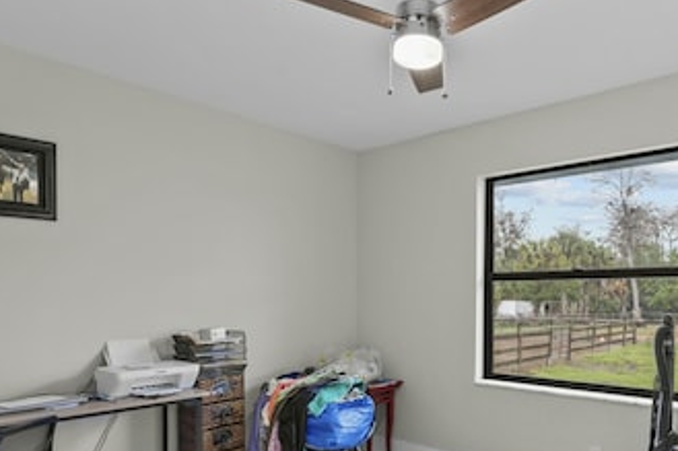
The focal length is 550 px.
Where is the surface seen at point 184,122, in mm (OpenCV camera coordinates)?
(-948, -631, 3789)

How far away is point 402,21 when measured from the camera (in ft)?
7.16

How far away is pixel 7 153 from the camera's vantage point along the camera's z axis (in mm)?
3094

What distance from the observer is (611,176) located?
3343 millimetres

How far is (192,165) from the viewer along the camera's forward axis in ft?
12.5

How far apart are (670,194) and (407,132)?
1.91 m

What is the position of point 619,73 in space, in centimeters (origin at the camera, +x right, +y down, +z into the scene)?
(156, -83, 299)

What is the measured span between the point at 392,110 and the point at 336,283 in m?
1.51

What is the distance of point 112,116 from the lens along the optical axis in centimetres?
348

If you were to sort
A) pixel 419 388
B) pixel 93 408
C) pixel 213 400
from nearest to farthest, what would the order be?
pixel 93 408, pixel 213 400, pixel 419 388

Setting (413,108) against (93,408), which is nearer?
(93,408)

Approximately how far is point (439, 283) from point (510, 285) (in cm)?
53

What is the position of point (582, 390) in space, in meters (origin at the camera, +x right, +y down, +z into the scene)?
(1.56, 1.05, 3.26)

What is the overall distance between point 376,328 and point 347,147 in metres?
1.52

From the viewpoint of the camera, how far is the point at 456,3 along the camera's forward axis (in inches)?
81.1

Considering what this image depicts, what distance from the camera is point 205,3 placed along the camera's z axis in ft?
8.46

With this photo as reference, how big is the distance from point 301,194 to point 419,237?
3.17 ft

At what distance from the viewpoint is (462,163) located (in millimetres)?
4015

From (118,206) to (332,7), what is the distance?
1975 millimetres

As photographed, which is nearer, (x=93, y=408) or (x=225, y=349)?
(x=93, y=408)

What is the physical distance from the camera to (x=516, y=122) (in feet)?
12.2

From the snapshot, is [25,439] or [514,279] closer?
[25,439]

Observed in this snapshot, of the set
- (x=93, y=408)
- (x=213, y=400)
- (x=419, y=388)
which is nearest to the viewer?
(x=93, y=408)
